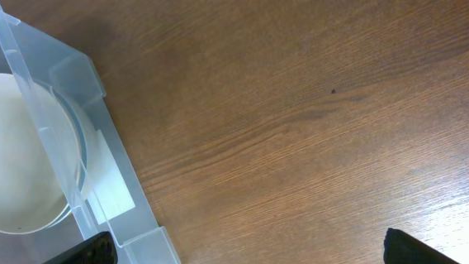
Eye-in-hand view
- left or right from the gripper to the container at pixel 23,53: left
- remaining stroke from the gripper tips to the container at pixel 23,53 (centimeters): 21
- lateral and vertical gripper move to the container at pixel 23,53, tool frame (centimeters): left by 22, then up by 5
